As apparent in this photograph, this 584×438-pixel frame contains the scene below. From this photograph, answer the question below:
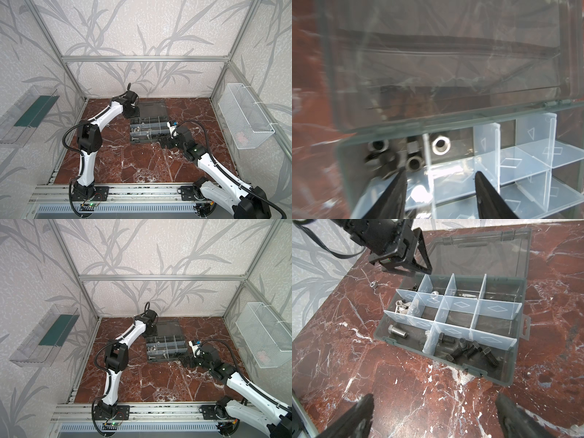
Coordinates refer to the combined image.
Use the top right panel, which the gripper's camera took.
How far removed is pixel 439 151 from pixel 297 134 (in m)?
0.159

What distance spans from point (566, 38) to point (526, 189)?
230 millimetres

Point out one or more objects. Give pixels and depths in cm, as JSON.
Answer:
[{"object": "containers", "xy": [486, 144], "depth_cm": 14.5}]

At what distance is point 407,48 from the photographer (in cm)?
14.6

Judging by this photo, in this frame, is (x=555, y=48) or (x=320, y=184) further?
(x=555, y=48)

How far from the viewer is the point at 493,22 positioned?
0.160m

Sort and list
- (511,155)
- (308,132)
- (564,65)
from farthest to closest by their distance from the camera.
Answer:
(564,65) → (511,155) → (308,132)

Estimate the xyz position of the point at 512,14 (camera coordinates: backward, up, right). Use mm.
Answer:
(-163, 121, 101)

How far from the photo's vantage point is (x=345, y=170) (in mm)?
111

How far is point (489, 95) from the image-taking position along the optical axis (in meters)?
0.175

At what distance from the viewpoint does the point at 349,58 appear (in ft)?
0.451

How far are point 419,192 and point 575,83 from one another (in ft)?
0.975

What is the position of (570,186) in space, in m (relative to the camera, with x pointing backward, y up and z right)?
(-0.185, -0.114, 0.208)

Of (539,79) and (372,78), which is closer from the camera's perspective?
(372,78)

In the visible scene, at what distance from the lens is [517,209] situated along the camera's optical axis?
165 millimetres

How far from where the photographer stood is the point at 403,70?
5.87 inches

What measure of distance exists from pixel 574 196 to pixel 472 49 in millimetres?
247

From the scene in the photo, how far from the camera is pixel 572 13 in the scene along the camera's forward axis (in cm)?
18.2
